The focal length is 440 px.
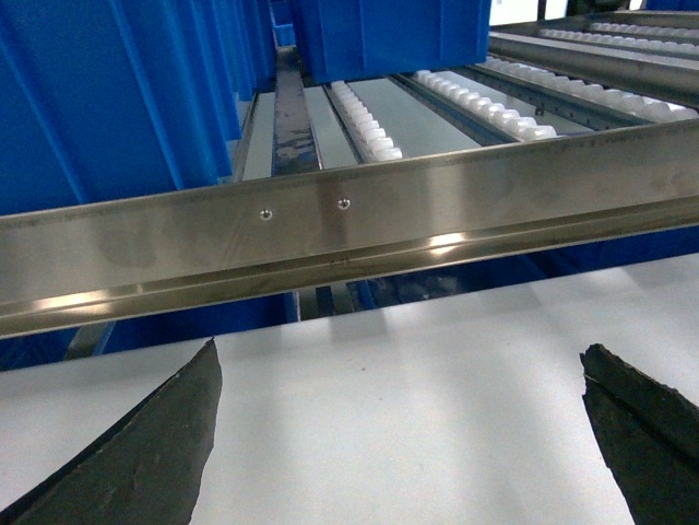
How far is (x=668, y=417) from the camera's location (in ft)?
0.250

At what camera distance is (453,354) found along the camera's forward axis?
393mm

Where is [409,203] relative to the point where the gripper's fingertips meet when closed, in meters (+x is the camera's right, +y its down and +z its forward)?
(0.028, -0.072, 0.224)

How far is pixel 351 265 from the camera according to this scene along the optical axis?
35.7 centimetres

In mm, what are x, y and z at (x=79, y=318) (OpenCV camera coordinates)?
(-214, 37, 336)

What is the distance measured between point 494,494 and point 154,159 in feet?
1.048

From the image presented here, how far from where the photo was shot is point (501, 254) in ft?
1.219

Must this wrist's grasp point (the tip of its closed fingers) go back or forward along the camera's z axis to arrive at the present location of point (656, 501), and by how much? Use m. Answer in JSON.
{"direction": "back", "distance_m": 0.021}

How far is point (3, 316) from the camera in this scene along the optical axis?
333mm

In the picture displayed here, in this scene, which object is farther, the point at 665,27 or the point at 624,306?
the point at 665,27

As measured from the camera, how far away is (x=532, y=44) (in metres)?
0.795

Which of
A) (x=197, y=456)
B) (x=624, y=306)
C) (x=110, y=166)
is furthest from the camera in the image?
(x=624, y=306)

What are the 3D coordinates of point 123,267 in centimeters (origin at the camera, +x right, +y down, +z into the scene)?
(-16.8, -0.2, 31.5)

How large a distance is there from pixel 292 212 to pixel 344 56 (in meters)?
0.530

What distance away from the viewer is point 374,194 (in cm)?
31.5

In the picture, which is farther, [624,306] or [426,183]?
[624,306]

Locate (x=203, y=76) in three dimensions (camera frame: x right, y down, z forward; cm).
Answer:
(-10.2, -12.8, 28.9)

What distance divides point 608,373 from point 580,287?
397 mm

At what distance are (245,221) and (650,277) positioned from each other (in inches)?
16.12

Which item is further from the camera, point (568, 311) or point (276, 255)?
point (568, 311)

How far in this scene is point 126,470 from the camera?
0.219 feet

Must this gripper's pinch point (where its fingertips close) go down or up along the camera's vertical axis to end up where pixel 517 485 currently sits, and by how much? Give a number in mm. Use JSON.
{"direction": "down", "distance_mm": 127}

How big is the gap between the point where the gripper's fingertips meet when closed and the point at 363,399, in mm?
276

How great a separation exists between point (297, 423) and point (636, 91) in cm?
60.2

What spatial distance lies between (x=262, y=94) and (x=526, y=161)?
1.615 ft

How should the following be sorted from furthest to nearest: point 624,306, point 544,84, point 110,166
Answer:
1. point 544,84
2. point 624,306
3. point 110,166

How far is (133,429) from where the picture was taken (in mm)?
73
